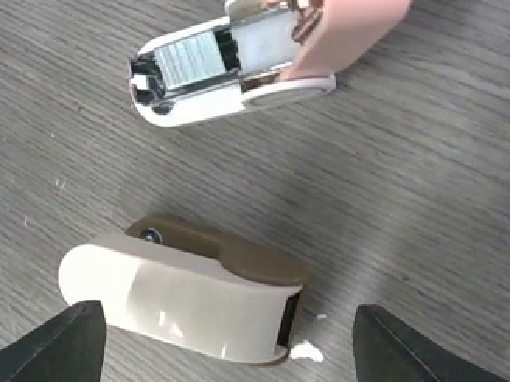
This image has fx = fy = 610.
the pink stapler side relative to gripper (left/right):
right
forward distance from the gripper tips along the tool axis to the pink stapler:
5.6cm
